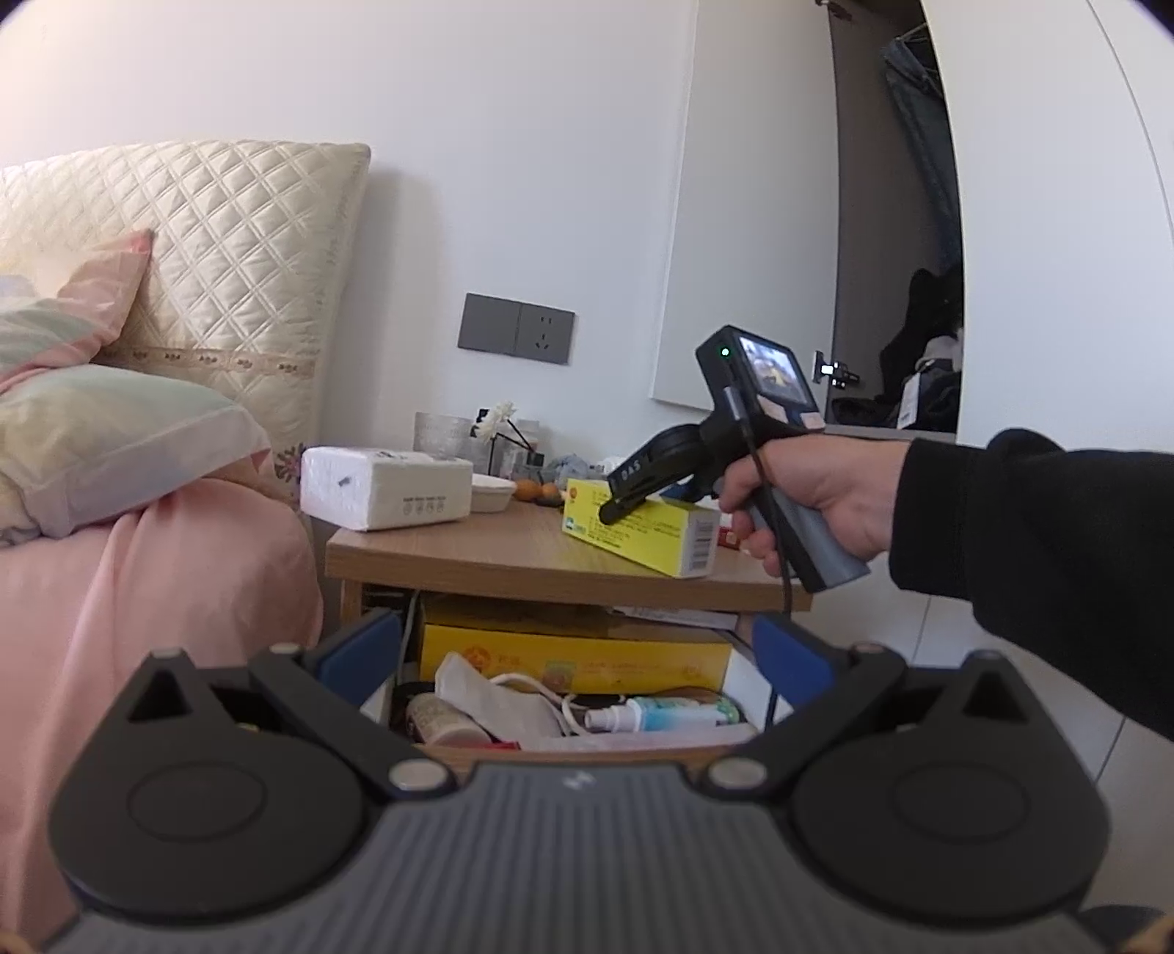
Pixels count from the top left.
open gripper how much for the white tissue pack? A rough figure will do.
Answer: Approximately 6 centimetres
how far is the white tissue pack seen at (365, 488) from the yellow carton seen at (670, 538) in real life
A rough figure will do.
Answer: Approximately 24 centimetres
